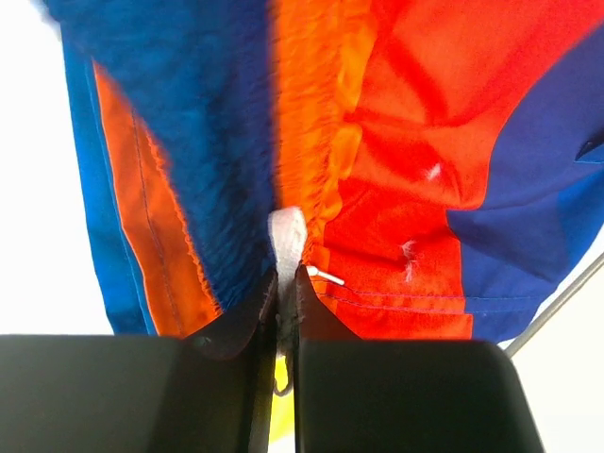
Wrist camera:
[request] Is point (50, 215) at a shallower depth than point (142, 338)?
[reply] No.
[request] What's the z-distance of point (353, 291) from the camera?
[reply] 0.220 m.
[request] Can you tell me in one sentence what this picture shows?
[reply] A dark two-fingered gripper is close to a colourful piece of clothing in orange-red and blue, lying on a white surface.
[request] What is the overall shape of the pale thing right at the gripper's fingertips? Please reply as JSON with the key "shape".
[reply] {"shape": "long and narrow"}
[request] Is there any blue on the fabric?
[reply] Yes, there are blue areas.
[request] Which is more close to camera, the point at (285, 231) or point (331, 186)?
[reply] The point at (285, 231).
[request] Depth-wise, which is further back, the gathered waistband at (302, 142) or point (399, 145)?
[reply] Point (399, 145).
